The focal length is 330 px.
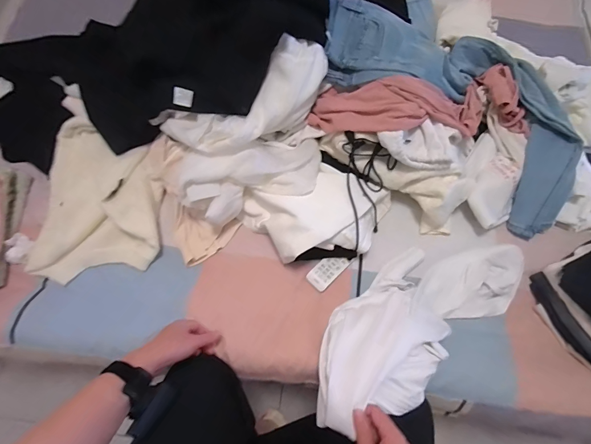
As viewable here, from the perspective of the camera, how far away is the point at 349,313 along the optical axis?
1.898ft

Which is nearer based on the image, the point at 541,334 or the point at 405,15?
the point at 541,334

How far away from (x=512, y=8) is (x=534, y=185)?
0.701 m

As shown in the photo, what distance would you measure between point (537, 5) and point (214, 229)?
3.874 feet

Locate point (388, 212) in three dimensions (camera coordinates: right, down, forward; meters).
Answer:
(0.207, -0.021, 0.725)

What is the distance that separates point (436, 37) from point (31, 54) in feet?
3.190

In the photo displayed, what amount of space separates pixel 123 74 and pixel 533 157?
84.5cm

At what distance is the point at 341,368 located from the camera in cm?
48.6

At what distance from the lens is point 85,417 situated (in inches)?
13.97

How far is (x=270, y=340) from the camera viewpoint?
0.605m

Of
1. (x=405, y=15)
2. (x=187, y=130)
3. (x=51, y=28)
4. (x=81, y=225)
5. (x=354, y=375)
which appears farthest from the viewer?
(x=51, y=28)

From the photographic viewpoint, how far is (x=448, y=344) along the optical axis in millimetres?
717

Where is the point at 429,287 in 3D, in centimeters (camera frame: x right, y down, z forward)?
(26.5, 12.8, 64.3)

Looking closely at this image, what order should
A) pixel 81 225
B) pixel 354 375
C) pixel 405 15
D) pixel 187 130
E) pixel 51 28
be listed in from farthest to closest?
pixel 51 28 > pixel 405 15 > pixel 81 225 > pixel 187 130 > pixel 354 375

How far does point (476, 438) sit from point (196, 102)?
3.656 ft

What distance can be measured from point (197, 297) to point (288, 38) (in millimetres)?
509

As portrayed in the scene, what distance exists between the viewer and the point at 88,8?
100.1 cm

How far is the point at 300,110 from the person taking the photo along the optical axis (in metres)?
0.640

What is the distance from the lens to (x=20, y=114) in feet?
2.492

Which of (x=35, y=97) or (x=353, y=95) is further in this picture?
(x=35, y=97)

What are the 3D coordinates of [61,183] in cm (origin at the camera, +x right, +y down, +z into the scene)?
(-48.4, -8.0, 67.5)

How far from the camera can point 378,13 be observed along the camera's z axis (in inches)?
25.86

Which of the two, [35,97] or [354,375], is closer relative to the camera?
[354,375]
